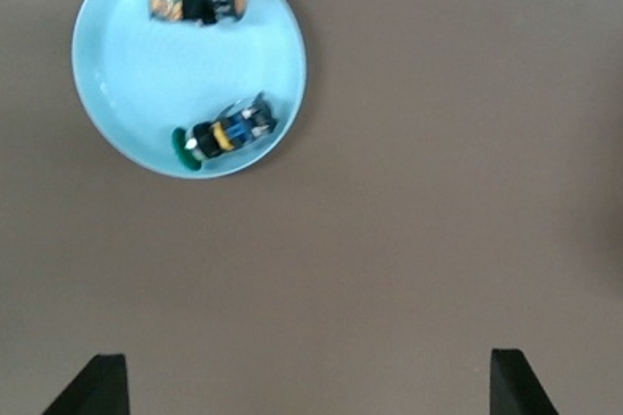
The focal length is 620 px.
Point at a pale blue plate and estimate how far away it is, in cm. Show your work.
Position in the image: (151, 76)
Edges: (73, 60), (305, 60)
Apparent size = 305 − 73 = 232 px
Physical size ≈ 18.5 cm
Depth = focal length × physical size / apparent size = 620 × 18.5 / 232 = 49.4 cm
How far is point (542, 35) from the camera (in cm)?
47.4
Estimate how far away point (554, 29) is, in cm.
47.2
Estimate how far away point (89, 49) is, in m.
0.491
